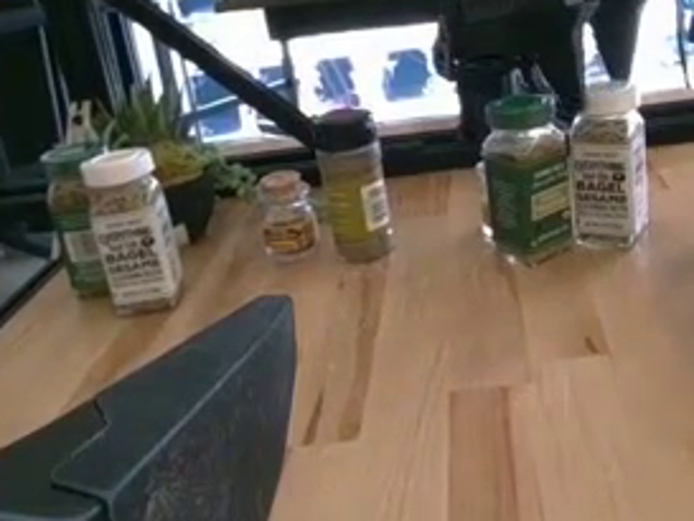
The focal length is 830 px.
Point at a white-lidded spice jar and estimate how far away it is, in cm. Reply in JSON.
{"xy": [130, 224], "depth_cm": 54.9}
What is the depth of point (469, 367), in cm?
44.8
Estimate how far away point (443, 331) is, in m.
0.49
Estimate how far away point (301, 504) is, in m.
0.36
